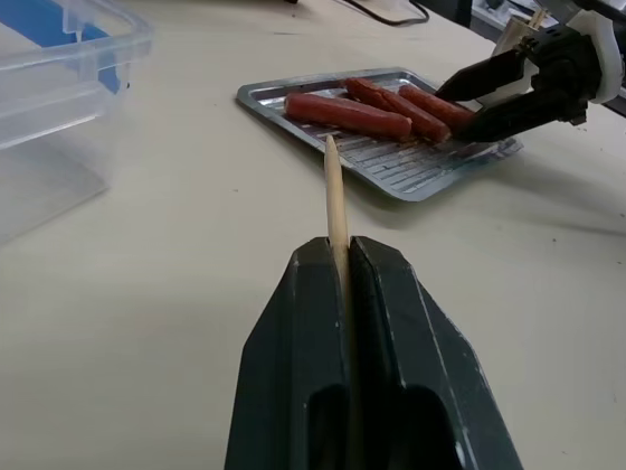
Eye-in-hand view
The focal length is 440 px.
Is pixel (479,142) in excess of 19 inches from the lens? No
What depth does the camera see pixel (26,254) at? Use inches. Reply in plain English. About 5.8 inches.
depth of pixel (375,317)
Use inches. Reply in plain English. I'd say 2.7 inches.
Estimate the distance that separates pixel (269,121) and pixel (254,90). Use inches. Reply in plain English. The distance is about 1.2 inches.
